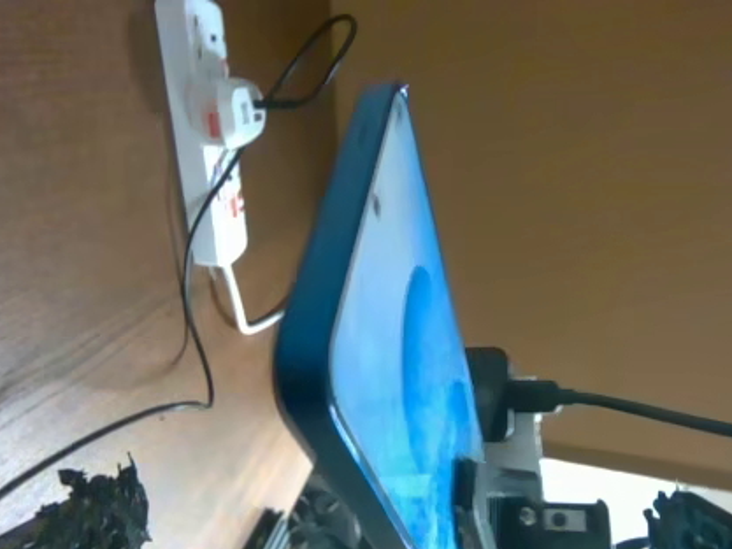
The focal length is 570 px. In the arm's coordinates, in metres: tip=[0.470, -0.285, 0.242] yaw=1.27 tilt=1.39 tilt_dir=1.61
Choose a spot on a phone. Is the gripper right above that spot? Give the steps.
Phone: pixel (376, 395)
Going straight down, the gripper lands at: (404, 518)
Gap right in the picture ≈ -0.012 m
Gap up in the picture ≈ 0.024 m
Picture right, in the arm's axes = (cos(yaw), sin(yaw)) = (cos(1.27), sin(1.27)) = (0.296, 0.955)
Picture up, in the arm's axes = (-sin(yaw), cos(yaw)) = (-0.955, 0.296)
Move = gap right × picture right + gap up × picture up = -0.012 × (0.296, 0.955) + 0.024 × (-0.955, 0.296) = (-0.026, -0.004) m
Target = tip + move = (0.470, -0.285) + (-0.026, -0.004) = (0.444, -0.289) m
Length of the move = √((-0.026)² + (-0.004)²) = 0.026 m
Lined up (within 0.02 m)? 0.026 ≥ 0.02, so no
